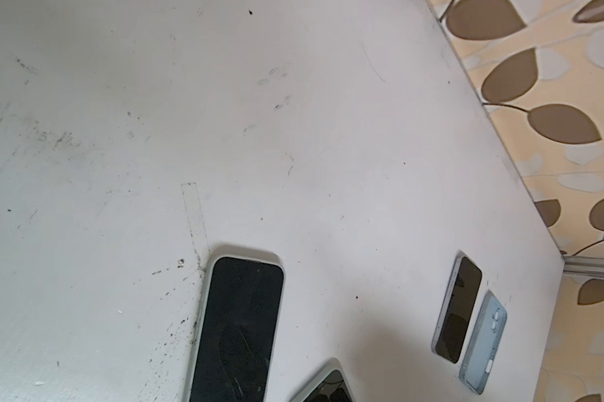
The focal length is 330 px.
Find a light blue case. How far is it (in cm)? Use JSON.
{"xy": [491, 320], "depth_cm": 58.3}
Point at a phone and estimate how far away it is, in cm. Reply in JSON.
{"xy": [227, 378], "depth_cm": 28.4}
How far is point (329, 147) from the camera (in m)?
0.356
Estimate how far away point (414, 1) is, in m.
0.433
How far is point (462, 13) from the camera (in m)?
0.477
